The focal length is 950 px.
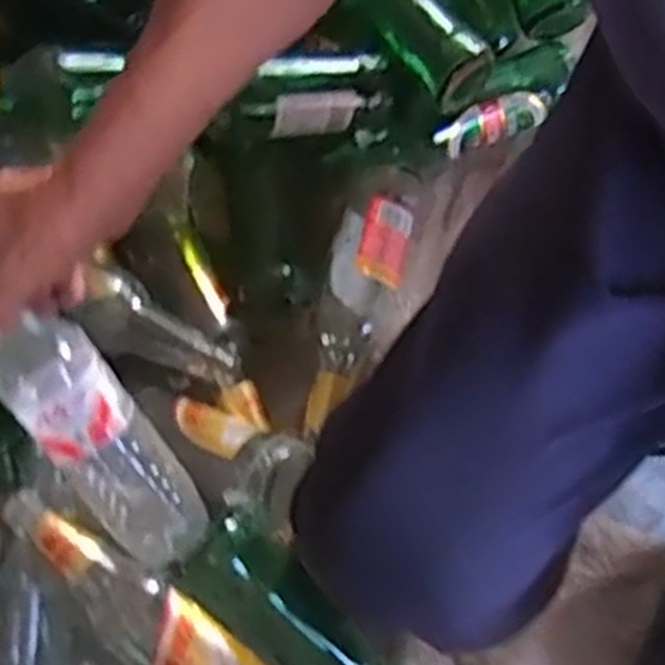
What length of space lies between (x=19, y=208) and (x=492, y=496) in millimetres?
346

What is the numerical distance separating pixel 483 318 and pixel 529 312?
1.9 centimetres

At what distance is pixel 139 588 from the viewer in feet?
2.26

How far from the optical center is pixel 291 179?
877mm

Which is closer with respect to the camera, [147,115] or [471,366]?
[471,366]

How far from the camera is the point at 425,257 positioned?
870 millimetres

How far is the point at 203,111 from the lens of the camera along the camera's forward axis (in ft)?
1.73

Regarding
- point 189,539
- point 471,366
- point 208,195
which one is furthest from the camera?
point 208,195

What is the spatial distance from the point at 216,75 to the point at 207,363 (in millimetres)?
284

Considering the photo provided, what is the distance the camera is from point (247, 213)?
87.7 centimetres

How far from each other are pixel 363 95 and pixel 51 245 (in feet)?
1.17

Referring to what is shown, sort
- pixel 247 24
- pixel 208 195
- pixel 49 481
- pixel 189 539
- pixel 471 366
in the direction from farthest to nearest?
pixel 208 195 → pixel 49 481 → pixel 189 539 → pixel 247 24 → pixel 471 366

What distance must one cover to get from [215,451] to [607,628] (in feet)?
1.17

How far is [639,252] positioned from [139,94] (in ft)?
0.88

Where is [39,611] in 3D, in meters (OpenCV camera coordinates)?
(-0.214, 0.204, 0.700)

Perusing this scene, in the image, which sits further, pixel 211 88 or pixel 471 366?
pixel 211 88

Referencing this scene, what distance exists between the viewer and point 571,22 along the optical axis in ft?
2.81

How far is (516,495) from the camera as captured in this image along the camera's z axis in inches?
13.94

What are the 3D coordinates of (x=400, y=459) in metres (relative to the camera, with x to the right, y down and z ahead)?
(0.025, 0.047, 0.351)

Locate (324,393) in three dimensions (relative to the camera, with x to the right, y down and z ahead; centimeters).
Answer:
(-0.6, 5.1, 79.4)

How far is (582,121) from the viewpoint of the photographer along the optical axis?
43.1 centimetres

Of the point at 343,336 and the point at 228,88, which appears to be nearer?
the point at 228,88

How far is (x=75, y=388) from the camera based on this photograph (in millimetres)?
630
